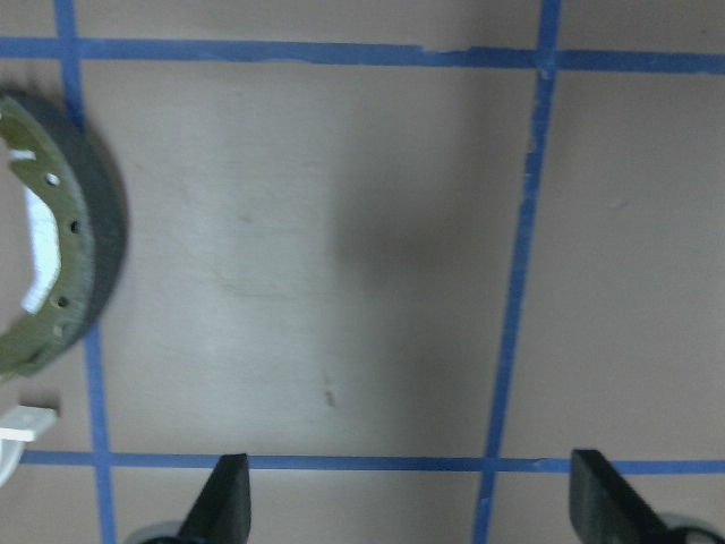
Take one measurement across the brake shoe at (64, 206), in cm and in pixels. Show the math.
Real size ≈ 12.5 cm
Edge pixels: (64, 113), (64, 353)
Apparent size = 353 - 113 = 240 px
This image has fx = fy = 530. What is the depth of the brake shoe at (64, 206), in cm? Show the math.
Depth = focal length · real size / apparent size = 530 · 12.5 / 240 = 27.6 cm
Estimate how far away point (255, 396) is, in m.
0.317
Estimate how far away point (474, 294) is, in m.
0.302
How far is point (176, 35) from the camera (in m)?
0.262
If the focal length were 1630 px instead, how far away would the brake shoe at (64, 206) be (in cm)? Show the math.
Depth = focal length · real size / apparent size = 1630 · 12.5 / 240 = 84.9 cm
